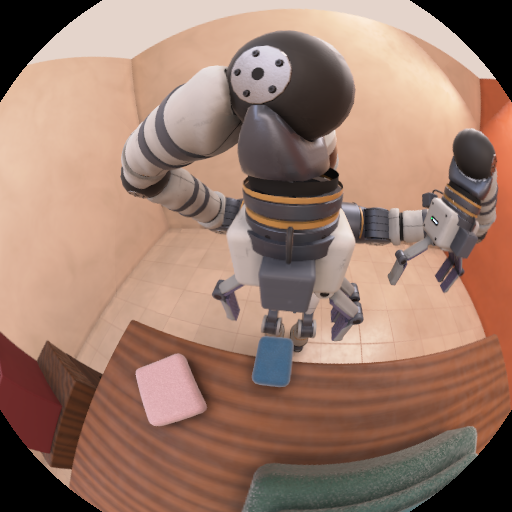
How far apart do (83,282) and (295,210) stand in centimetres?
195.2

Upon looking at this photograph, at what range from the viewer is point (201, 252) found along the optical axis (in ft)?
6.362

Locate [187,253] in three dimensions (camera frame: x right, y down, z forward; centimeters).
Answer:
(-78.0, -2.8, 194.7)

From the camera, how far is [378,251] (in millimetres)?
1724

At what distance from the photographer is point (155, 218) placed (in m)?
2.117

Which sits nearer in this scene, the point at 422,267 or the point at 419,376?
the point at 419,376

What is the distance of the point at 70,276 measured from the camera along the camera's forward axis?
97.3 cm

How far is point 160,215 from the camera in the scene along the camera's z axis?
220.9cm

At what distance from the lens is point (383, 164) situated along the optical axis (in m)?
1.297

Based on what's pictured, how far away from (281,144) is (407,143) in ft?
6.765

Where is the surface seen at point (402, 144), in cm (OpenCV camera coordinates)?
(142.1, -108.1, 108.8)

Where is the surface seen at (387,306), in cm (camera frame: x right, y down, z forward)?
(111.7, 42.9, 120.2)

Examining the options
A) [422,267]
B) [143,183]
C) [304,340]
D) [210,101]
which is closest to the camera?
[210,101]

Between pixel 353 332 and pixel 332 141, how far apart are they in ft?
4.216

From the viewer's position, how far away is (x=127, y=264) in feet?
5.594

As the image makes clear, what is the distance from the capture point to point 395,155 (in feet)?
3.904

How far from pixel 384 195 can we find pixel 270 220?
2.050 metres

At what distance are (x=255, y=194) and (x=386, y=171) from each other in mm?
1978

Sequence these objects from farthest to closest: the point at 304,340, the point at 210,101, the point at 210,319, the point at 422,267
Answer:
the point at 422,267 > the point at 210,319 > the point at 304,340 > the point at 210,101

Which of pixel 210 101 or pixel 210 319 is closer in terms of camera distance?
pixel 210 101

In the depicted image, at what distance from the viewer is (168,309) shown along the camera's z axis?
1379 millimetres

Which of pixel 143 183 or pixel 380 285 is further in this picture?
pixel 380 285

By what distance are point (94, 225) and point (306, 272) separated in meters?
1.959
